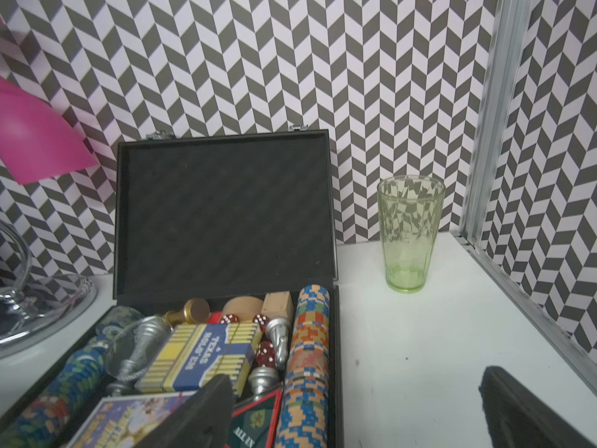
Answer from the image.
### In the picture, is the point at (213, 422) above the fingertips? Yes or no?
No.

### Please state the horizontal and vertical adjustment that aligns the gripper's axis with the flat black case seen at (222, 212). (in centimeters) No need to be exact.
Go 15 cm left and 4 cm down.

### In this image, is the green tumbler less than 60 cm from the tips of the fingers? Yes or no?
Yes

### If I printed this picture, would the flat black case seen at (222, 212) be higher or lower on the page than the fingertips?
The flat black case seen at (222, 212) is higher in the picture.

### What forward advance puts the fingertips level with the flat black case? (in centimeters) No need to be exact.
Roughly 26 cm ahead of the tips.

